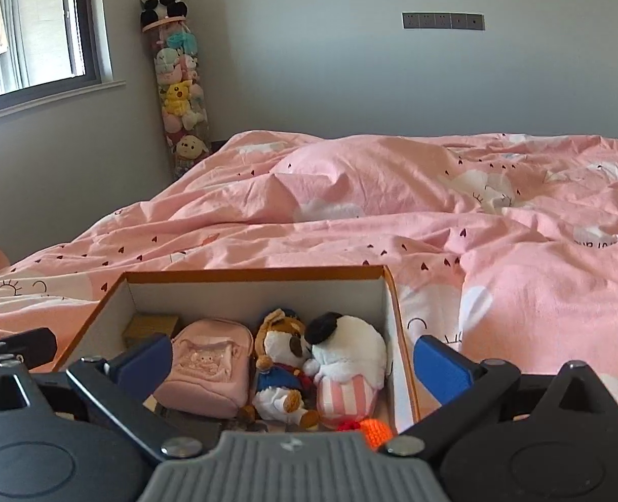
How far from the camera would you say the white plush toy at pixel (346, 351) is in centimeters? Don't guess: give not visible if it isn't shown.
33.1 cm.
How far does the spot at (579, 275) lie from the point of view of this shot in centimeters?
33.2 cm.
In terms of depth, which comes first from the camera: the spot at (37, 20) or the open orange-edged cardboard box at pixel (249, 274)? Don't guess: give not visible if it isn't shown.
The open orange-edged cardboard box at pixel (249, 274).
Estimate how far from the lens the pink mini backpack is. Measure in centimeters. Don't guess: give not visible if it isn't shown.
33.3 cm.
